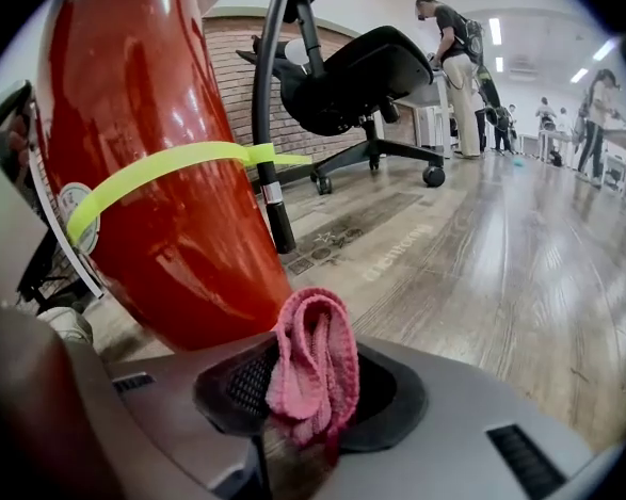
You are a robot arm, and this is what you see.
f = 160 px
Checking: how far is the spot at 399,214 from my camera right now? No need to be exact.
Looks like 294 mm.

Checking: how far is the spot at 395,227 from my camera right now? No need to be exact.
Looks like 257 mm.

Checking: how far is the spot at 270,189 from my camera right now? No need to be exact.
Looks like 121 mm.

